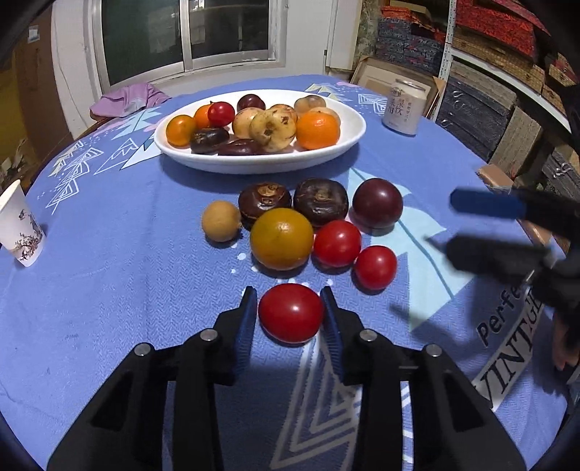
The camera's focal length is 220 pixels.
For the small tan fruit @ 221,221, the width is 27 millimeters.
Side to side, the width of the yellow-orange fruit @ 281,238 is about 36 millimeters.
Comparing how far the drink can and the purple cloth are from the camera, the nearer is the drink can.
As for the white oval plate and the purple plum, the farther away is the white oval plate.
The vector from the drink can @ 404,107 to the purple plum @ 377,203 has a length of 251 millimeters.
